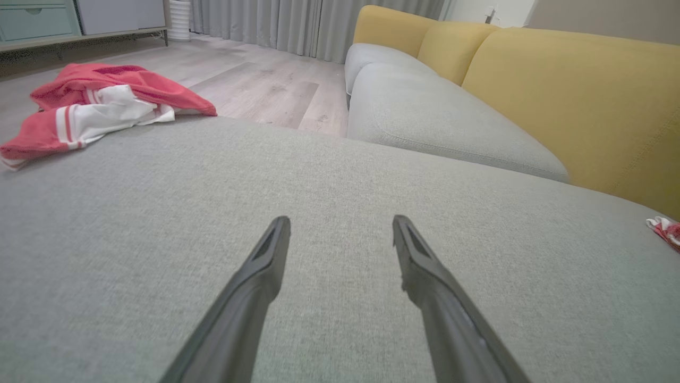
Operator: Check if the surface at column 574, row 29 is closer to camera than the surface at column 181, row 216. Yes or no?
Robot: no
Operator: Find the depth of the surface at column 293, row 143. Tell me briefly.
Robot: 36.8cm.
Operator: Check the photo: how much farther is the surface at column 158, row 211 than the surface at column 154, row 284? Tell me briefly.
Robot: by 4.8cm
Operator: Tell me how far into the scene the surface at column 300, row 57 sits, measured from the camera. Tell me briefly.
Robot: 316.8cm.
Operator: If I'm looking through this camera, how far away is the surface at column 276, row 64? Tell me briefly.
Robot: 257.8cm or so.
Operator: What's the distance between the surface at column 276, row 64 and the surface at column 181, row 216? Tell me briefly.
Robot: Approximately 279.1cm.
